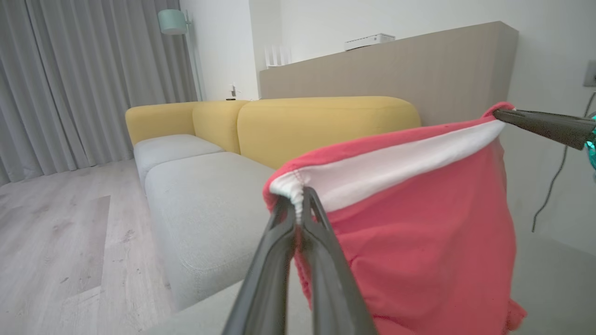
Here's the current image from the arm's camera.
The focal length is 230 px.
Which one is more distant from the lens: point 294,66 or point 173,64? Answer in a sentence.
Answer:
Comparing how far point 294,66 and point 173,64 are from the camera, the farther is point 173,64.
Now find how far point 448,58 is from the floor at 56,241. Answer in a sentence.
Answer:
As the crow flies, the floor at 56,241 to point 448,58 is 2.12 m.
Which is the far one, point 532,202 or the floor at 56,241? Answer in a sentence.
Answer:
In terms of distance to the camera, between point 532,202 and the floor at 56,241 the larger belongs to the floor at 56,241.
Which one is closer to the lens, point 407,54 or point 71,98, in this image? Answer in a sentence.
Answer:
Of point 407,54 and point 71,98, the lower depth value goes to point 407,54.
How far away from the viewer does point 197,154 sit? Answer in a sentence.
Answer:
The range from the camera to point 197,154 is 1.50 m.
